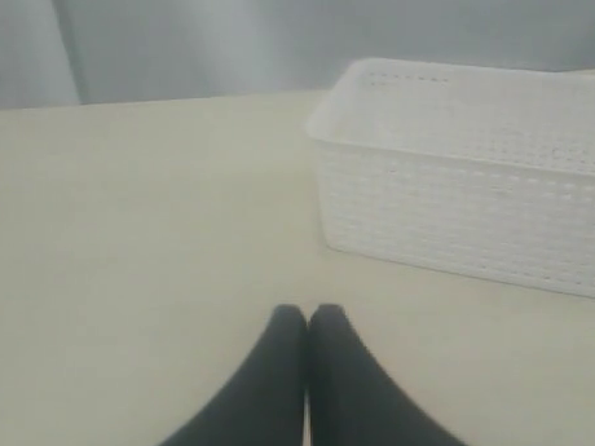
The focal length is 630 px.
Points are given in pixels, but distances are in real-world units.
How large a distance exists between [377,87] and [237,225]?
0.483 feet

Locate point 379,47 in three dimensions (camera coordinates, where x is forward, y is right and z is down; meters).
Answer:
(0.705, 0.092, -0.198)

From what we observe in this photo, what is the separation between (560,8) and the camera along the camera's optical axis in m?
0.701

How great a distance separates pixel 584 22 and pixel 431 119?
0.366 meters

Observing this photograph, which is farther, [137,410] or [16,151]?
[16,151]

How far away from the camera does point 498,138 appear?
46.6 cm

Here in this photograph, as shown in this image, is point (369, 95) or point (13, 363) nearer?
point (13, 363)

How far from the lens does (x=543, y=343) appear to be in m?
0.363

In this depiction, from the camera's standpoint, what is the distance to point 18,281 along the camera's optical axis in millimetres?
423

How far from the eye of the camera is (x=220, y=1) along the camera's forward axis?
2.166 ft

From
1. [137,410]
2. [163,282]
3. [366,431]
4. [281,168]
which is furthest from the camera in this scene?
[281,168]

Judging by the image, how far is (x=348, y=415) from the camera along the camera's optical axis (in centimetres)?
7.8

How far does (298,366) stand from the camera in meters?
0.093

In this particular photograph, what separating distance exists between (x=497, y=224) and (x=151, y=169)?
0.293 metres

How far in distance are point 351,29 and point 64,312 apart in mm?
444

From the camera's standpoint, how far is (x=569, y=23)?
71.4 cm

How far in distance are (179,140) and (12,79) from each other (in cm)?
25.9

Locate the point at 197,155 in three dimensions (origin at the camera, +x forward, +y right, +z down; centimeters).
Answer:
(55.0, -8.7, -5.8)

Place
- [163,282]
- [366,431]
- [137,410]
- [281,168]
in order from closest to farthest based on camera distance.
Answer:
1. [366,431]
2. [137,410]
3. [163,282]
4. [281,168]

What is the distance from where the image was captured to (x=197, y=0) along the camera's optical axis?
2.158 ft

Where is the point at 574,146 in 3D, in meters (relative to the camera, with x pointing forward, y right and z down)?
(0.450, 0.198, -0.055)

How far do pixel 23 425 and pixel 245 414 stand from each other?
0.973 feet

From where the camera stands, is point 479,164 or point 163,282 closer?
point 479,164
